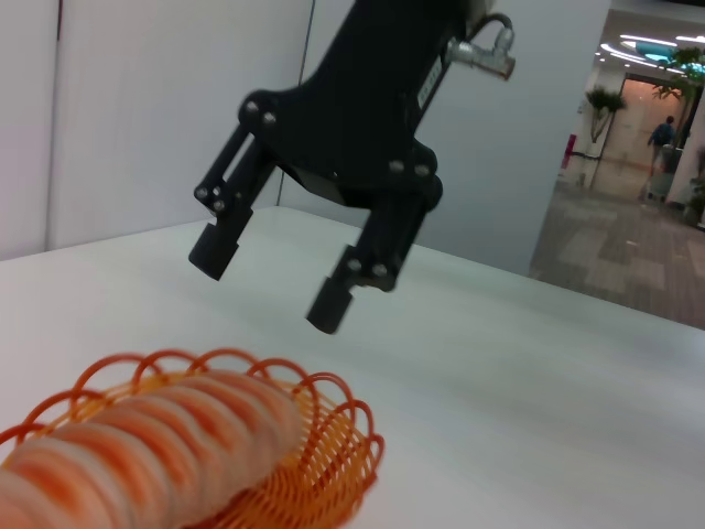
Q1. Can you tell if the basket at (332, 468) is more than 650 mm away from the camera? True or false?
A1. False.

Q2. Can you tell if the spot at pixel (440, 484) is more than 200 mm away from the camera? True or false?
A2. True.

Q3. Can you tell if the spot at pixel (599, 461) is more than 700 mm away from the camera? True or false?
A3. False.

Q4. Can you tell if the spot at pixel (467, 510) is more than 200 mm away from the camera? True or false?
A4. True.

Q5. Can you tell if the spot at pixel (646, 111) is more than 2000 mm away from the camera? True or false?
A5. True.

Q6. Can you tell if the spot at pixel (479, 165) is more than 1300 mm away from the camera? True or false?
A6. False.

